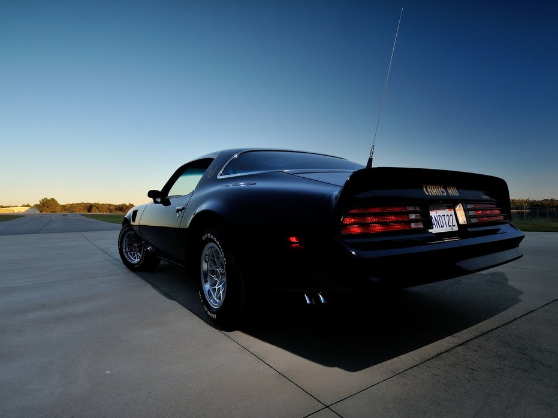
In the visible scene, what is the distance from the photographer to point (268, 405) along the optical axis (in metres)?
1.42

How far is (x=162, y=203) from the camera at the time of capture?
11.8ft

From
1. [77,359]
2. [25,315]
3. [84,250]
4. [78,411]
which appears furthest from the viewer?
[84,250]

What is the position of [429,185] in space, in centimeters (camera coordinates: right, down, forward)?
(90, -14, 197)

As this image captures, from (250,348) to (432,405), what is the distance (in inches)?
40.4

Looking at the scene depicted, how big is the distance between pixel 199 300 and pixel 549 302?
9.83ft

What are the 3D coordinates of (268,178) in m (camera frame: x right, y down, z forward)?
(-0.07, -0.21, 2.32)

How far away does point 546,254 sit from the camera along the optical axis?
518cm

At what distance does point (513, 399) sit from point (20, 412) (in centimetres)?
207

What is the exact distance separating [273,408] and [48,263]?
508 centimetres

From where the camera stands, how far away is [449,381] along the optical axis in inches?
60.9

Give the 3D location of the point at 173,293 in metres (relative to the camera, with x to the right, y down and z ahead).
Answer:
(-1.03, 0.82, 3.31)

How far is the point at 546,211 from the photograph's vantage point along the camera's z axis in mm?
19561

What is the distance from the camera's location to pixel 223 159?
119 inches

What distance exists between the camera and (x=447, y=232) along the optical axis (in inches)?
78.4

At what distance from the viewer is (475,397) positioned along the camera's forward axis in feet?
4.63

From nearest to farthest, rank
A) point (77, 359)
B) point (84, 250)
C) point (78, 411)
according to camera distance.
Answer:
point (78, 411) < point (77, 359) < point (84, 250)

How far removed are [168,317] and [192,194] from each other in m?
1.07

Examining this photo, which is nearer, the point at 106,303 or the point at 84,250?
the point at 106,303

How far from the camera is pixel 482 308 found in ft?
8.55

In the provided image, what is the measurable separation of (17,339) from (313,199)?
6.88 feet

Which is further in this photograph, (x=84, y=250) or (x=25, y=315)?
(x=84, y=250)

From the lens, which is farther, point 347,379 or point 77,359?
point 77,359
